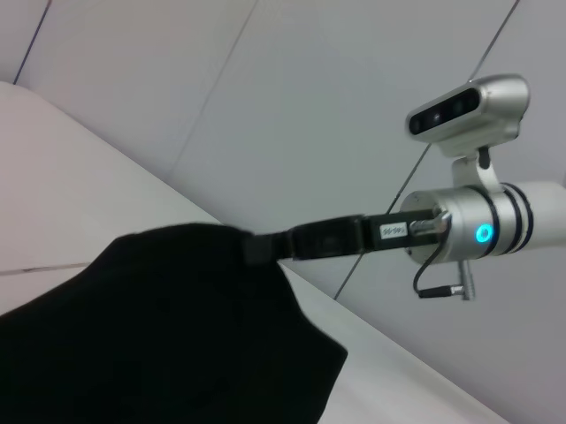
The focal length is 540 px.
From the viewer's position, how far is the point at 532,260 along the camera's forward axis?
2.637 ft

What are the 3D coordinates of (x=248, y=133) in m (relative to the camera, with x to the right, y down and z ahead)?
(-0.050, -0.145, 0.954)

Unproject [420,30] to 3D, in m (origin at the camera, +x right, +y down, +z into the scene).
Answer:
(0.225, -0.291, 0.853)

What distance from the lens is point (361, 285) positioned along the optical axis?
2.938 feet

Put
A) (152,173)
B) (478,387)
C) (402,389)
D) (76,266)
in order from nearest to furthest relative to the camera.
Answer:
(76,266)
(402,389)
(478,387)
(152,173)

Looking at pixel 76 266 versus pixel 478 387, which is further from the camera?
pixel 478 387

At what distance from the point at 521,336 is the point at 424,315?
14.0 cm

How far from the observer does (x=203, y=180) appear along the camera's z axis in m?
0.986

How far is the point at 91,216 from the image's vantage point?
66.9 centimetres

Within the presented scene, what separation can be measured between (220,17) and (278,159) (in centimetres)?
27.4

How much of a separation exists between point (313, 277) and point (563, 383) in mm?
403

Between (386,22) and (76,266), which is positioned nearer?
(76,266)

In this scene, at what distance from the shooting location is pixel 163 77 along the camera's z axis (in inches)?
39.45

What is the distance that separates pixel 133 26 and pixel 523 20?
0.668 meters

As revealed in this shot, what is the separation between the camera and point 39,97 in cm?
107.3

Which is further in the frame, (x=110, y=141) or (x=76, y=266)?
(x=110, y=141)

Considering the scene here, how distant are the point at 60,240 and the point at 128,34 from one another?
1.909 ft

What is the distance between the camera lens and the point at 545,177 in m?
0.801

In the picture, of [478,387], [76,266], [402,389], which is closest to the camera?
[76,266]

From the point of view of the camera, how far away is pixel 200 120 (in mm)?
983

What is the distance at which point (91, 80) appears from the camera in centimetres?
104.9

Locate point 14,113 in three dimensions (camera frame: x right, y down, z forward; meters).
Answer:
(-0.432, -0.168, 0.896)

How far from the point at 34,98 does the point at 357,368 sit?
79.6 cm
